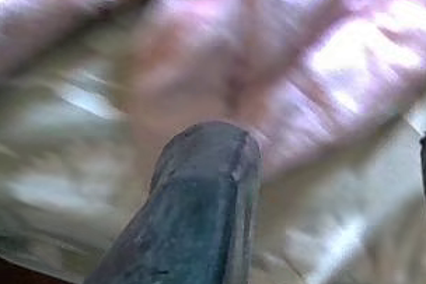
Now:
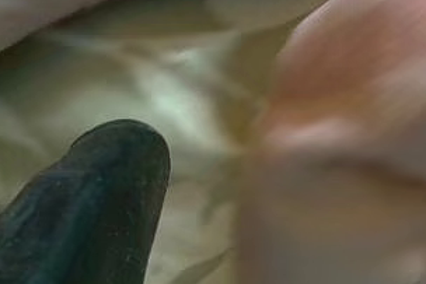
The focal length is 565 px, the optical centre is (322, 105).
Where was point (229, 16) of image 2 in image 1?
[103, 48]
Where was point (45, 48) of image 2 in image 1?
[1, 91]
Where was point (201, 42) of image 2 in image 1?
[91, 65]
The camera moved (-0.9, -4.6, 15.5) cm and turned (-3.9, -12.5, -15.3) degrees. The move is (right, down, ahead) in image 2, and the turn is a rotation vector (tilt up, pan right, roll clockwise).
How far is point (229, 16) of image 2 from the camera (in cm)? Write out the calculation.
Same point in image 1: (103, 48)
Lens distortion: small
Without the rotation = (103, 48) rotated by (3.9, 12.5, 15.3) degrees = (259, -24)
Shift in y = -24 - 16 = -40 px
Pixels from centre = -24 - 105 = -129 px
Depth = (focal length * move down - pixels from centre * move ahead) / shift = (565 * (-4.6) - (-129) * 15.5) / (-40) = (-2599 - (-1999.5)) / (-40) = -599.5 / (-40) = 15.0 cm
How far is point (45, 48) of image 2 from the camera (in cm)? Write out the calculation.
Same point in image 1: (1, 91)
Lens distortion: small
Without the rotation = (1, 91) rotated by (3.9, 12.5, 15.3) degrees = (163, -6)
Shift in x = 163 - 45 = 118 px
Pixels from centre = 163 - 322 = -159 px
Depth = (focal length * move right - pixels from centre * move ahead) / shift = (565 * (-0.9) - (-159) * 15.5) / 118 = (-508.5 - (-2464.5)) / 118 = 1956 / 118 = 16.6 cm
